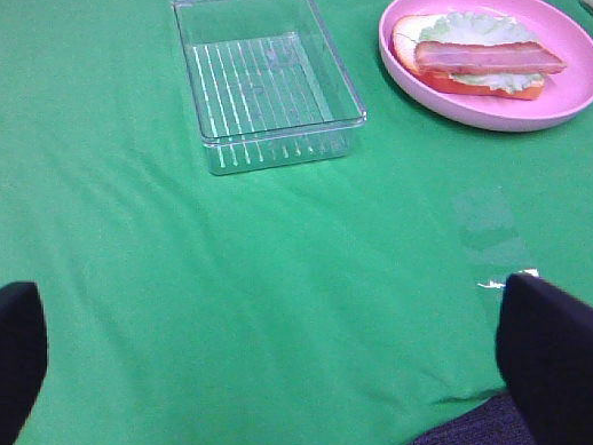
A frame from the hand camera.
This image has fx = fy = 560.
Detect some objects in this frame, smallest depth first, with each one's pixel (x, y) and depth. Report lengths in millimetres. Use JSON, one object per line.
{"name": "bacon strip", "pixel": [526, 57], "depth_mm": 535}
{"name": "bread slice", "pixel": [406, 31], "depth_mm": 564}
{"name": "lettuce leaf", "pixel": [456, 26], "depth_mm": 568}

